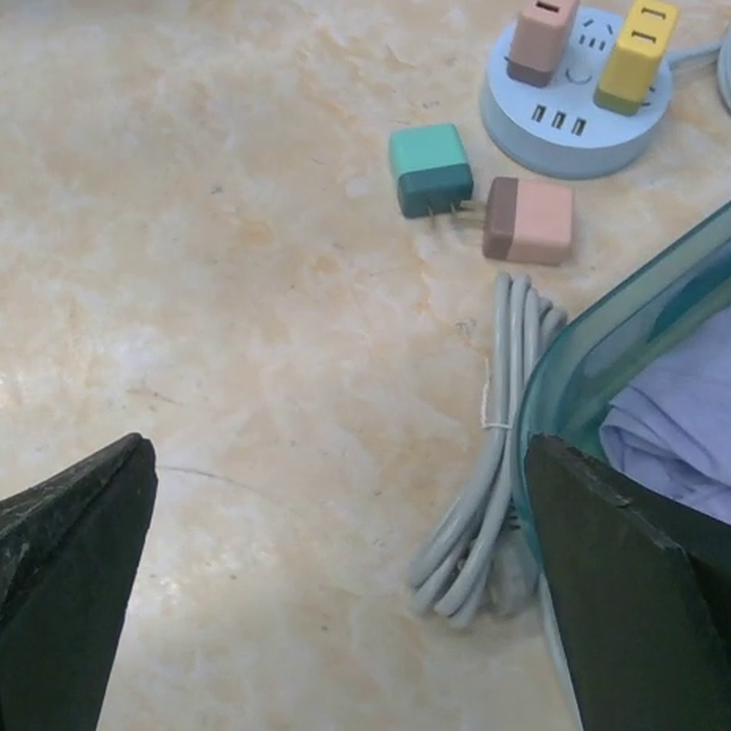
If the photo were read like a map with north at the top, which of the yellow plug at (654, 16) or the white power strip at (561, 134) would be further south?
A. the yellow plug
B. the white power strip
B

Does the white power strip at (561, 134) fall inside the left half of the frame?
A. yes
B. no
B

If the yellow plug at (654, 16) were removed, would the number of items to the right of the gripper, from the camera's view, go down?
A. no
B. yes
B

